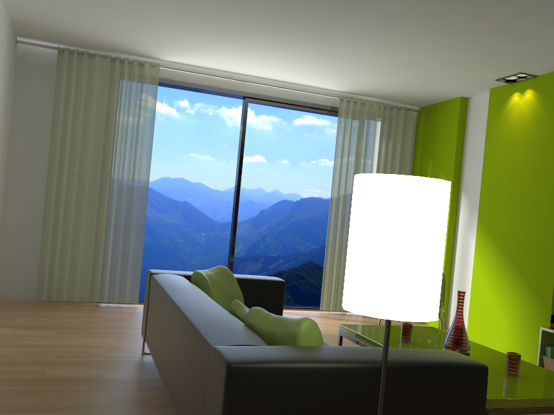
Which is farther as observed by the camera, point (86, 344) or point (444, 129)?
point (444, 129)

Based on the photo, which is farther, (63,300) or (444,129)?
(444,129)

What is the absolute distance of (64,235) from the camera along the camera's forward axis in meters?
5.90

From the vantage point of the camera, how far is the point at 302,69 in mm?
5938

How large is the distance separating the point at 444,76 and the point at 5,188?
14.9 feet

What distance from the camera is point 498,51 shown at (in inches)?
187

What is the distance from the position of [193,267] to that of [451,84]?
8.08 meters

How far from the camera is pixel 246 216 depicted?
1289 centimetres

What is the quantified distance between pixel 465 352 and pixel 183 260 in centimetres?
1001

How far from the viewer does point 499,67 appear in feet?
17.1

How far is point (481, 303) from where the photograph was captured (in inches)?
227

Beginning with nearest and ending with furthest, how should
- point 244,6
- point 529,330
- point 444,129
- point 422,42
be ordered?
point 244,6 < point 422,42 < point 529,330 < point 444,129

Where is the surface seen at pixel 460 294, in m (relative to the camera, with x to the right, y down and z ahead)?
(1.13, 0.53, 3.47)

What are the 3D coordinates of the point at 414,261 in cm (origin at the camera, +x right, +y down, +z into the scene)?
(37, 15, 154)

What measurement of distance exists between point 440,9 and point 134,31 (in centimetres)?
271

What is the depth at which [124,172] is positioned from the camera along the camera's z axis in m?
6.04

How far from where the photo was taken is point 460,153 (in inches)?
254

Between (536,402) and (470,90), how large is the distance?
13.6 feet

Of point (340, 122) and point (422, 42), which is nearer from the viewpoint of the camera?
point (422, 42)

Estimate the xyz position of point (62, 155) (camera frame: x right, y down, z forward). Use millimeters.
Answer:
(-2190, -528, 5889)

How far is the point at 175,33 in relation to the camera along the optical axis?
16.9 ft

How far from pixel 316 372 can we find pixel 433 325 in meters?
4.98

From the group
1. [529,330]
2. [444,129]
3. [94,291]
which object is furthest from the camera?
[444,129]
